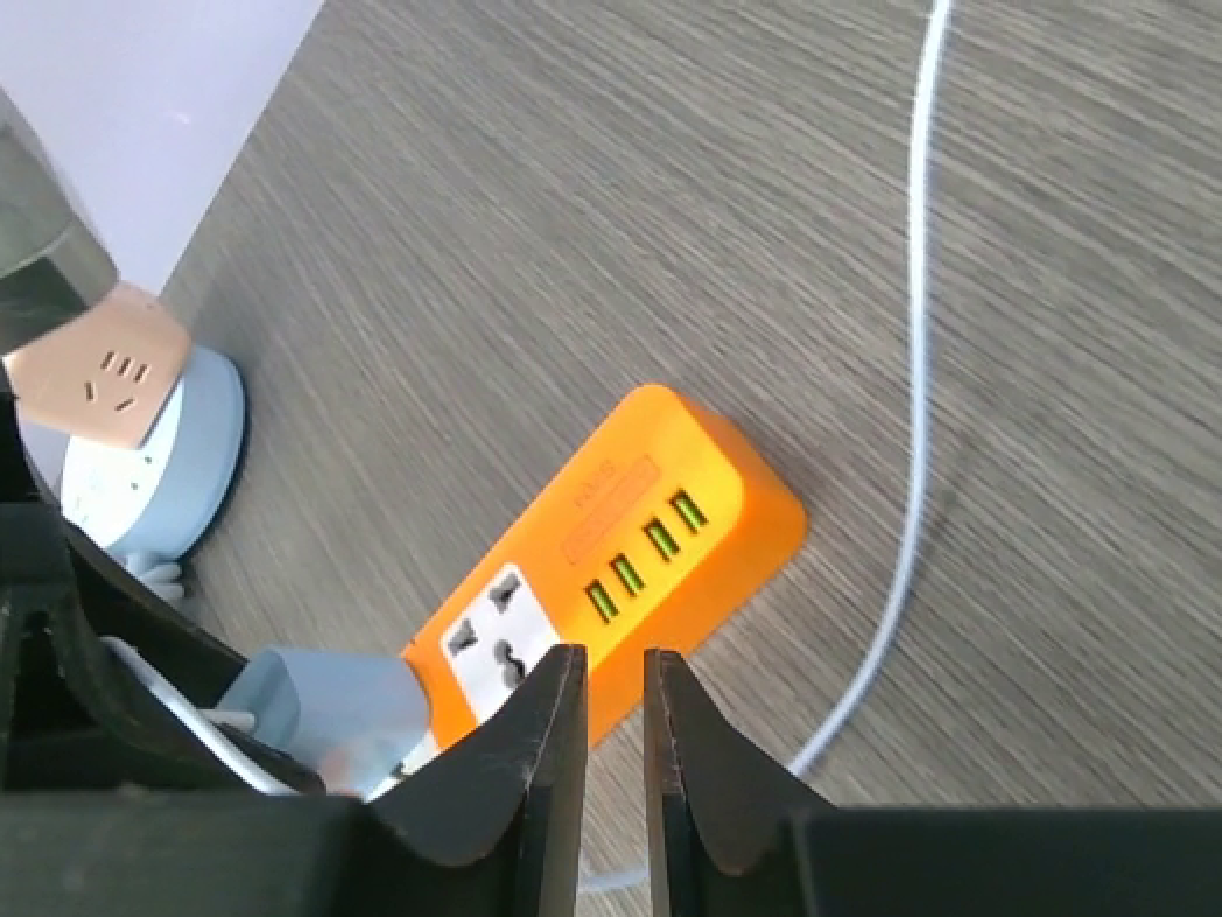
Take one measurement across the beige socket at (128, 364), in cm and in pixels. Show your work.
Actual size ≈ 6.4 cm
Edge pixels: (38, 423), (183, 329)
Apparent size = sqrt((183 - 38)^2 + (423 - 329)^2) = 173 px
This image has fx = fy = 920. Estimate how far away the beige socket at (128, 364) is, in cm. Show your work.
Distance = focal length * actual size / apparent size = 920 * 6.4 / 173 = 34.0 cm
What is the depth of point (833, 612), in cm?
21.9
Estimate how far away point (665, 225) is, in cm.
27.0
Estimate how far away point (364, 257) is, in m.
0.357
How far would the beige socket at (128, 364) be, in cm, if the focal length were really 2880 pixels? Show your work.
Distance = focal length * actual size / apparent size = 2880 * 6.4 / 173 = 106.5 cm
